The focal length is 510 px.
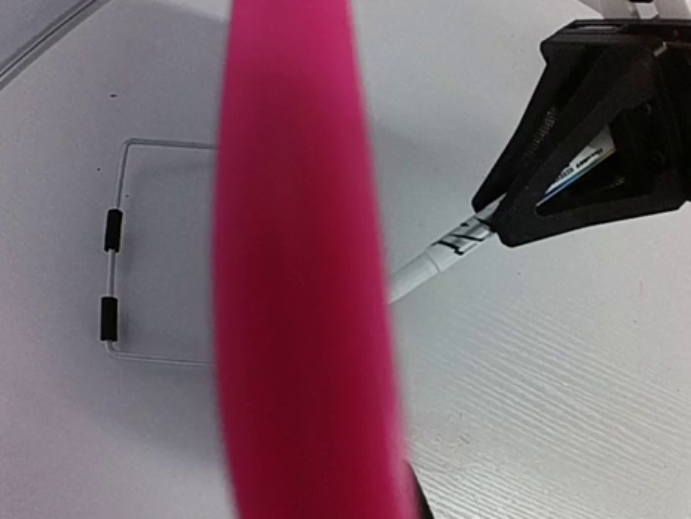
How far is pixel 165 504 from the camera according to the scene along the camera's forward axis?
259mm

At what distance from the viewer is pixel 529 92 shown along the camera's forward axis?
44.5cm

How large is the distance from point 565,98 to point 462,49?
31.8 centimetres

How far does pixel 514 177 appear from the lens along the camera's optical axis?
0.580 ft

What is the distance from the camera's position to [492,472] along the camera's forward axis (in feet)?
0.97

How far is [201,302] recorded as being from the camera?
314 millimetres

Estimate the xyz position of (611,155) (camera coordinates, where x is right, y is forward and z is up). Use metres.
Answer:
(0.104, 0.176, 0.039)

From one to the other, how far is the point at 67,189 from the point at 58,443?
17.7 centimetres

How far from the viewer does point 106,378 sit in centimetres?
28.3

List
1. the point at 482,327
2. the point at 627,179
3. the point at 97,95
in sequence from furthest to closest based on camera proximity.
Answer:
the point at 97,95
the point at 482,327
the point at 627,179

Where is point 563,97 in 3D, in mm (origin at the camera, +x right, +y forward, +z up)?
(83, 173, 61)

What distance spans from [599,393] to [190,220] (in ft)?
1.03

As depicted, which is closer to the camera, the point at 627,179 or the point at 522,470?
the point at 627,179

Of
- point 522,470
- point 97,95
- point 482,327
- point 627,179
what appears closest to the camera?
point 627,179

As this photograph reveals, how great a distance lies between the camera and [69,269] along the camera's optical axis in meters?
0.31

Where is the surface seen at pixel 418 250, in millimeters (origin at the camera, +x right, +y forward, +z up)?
(51, 354, 6)

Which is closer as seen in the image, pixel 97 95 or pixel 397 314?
pixel 397 314

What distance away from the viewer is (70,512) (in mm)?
245

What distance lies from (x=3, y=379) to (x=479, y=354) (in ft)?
1.03

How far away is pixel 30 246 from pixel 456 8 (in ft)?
1.51

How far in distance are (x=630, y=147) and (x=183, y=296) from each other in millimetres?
265

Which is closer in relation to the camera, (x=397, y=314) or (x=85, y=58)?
(x=397, y=314)

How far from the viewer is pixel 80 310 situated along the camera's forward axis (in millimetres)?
297
